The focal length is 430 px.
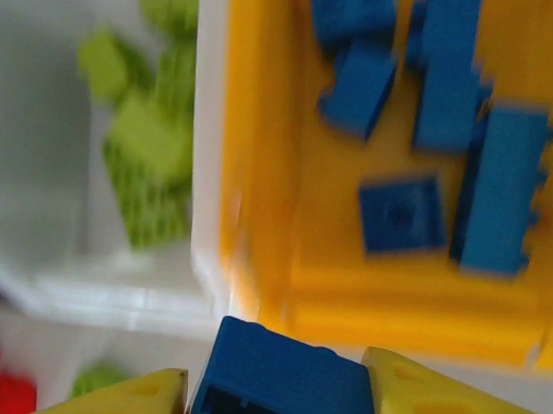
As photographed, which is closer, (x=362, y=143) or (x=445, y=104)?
(x=445, y=104)

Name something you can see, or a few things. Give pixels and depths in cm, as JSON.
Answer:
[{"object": "blue lego", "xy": [282, 389], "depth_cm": 7.3}, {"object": "yellow bin", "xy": [244, 209], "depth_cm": 13.5}]

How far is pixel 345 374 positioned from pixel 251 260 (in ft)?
0.212

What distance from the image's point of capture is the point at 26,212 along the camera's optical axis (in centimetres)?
19.7

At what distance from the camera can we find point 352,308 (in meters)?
0.161

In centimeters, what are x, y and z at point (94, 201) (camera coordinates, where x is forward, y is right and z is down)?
(23.6, -10.2, -0.3)

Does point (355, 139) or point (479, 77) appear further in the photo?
point (355, 139)

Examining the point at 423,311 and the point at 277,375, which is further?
the point at 423,311

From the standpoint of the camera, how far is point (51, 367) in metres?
0.246

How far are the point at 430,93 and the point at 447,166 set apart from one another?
0.134 ft

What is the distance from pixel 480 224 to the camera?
0.527 feet

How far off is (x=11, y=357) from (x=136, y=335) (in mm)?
90

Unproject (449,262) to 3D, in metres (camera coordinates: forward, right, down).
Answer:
(0.187, 0.075, 0.024)

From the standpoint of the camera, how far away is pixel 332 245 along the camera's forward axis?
0.666 ft

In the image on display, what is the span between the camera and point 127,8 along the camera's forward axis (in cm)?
23.3

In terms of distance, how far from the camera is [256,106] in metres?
0.138

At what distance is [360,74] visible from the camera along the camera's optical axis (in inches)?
6.69
